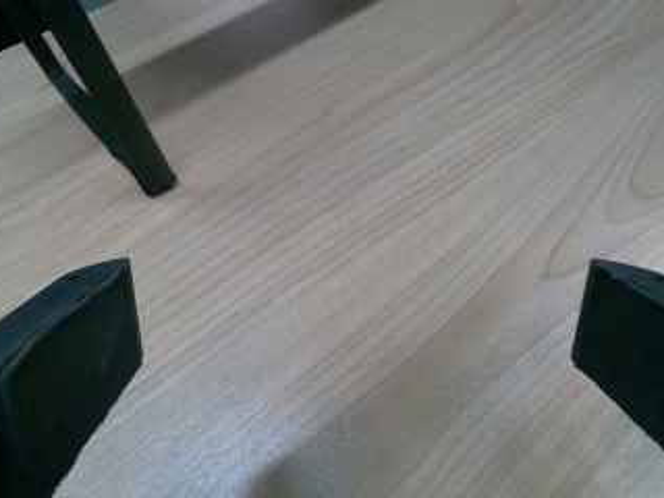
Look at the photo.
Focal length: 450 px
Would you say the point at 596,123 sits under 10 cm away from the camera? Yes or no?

No

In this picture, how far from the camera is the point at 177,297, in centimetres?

15.9 cm

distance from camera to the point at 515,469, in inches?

4.3 in

